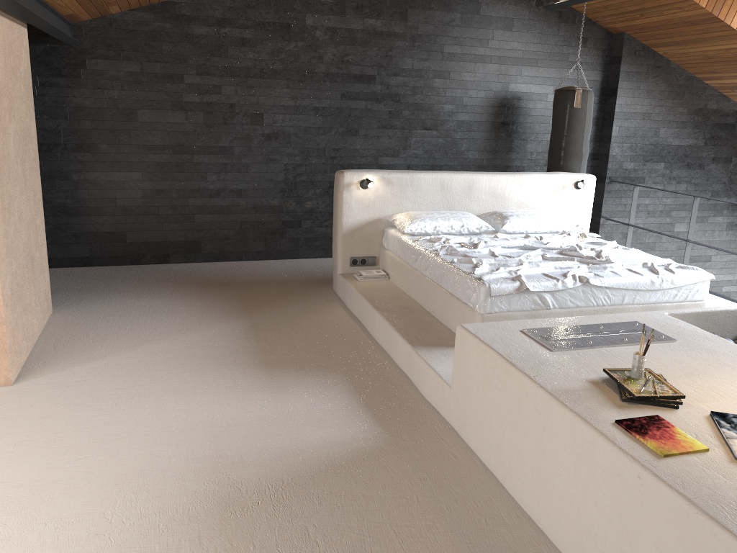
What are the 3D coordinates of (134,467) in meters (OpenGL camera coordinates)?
(-1.08, -0.89, -2.96)

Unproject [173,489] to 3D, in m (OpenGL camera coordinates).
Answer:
(-0.86, -0.94, -2.81)

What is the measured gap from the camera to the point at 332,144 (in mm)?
6897

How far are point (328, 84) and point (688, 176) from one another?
15.9 feet

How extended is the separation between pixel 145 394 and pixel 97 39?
385cm

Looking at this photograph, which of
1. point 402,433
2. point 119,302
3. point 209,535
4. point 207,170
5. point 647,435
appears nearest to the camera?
point 647,435

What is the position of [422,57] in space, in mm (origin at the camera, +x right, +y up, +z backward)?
(586, 2371, -6971)

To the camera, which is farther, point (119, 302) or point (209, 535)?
point (119, 302)

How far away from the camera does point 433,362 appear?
3.79 metres

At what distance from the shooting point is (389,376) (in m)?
4.08

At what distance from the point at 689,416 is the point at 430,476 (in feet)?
3.81

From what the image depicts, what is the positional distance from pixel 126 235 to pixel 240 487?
4.29 meters

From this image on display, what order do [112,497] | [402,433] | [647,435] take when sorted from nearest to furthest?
1. [647,435]
2. [112,497]
3. [402,433]

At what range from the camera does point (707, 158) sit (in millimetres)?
8244

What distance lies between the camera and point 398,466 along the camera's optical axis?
3.05 metres

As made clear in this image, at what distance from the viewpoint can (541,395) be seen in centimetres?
260

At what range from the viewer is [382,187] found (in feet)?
18.6

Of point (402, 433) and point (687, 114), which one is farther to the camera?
point (687, 114)

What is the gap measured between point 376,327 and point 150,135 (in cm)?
324

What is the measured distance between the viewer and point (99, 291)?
5632 mm

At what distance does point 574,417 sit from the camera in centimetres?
239

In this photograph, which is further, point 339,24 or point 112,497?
point 339,24

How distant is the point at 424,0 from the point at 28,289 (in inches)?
193
